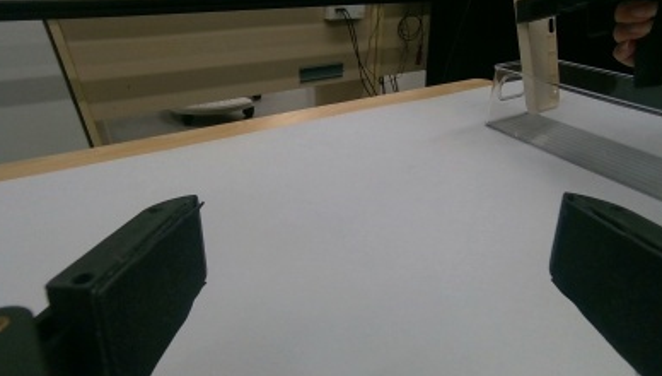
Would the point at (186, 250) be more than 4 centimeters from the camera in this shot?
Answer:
Yes.
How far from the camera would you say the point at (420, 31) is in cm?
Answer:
173.0 centimeters.
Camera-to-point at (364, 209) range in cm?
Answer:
30.4 centimeters.
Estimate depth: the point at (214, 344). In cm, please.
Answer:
19.7 centimeters.
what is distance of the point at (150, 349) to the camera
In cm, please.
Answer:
6.9 centimeters.
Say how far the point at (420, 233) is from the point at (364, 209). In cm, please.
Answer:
5.1 centimeters.
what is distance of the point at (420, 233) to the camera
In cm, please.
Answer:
27.7 centimeters.
